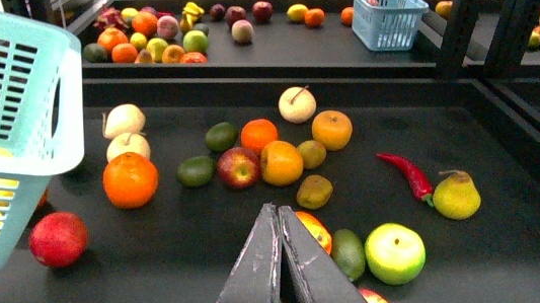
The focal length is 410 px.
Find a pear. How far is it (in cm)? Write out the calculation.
Pixel: (455, 194)
Endpoints: (441, 214), (470, 177)
Span in pixels = sqrt((470 - 441)^2 + (214 - 177)^2) = 47 px
Real span: about 8.2 cm
Depth = focal length * real span / span in pixels = 410 * 8.2 / 47 = 71.5 cm
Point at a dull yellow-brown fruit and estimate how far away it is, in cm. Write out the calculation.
Pixel: (314, 192)
Endpoints: (301, 184), (327, 202)
Span in pixels = sqrt((327 - 301)^2 + (202 - 184)^2) = 32 px
Real span: about 5.4 cm
Depth = focal length * real span / span in pixels = 410 * 5.4 / 32 = 69.2 cm
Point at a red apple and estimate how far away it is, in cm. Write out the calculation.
Pixel: (238, 166)
Endpoints: (224, 153), (254, 183)
Span in pixels = sqrt((254 - 224)^2 + (183 - 153)^2) = 42 px
Real span: about 8.0 cm
Depth = focal length * real span / span in pixels = 410 * 8.0 / 42 = 78.1 cm
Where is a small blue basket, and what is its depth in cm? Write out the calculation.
Pixel: (388, 17)
Endpoints: (353, 11), (428, 9)
Span in pixels = sqrt((428 - 353)^2 + (11 - 9)^2) = 75 px
Real span: about 25.8 cm
Depth = focal length * real span / span in pixels = 410 * 25.8 / 75 = 141.0 cm
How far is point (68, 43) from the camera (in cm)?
50.0
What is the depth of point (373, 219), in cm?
69.5
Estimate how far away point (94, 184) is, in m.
0.780
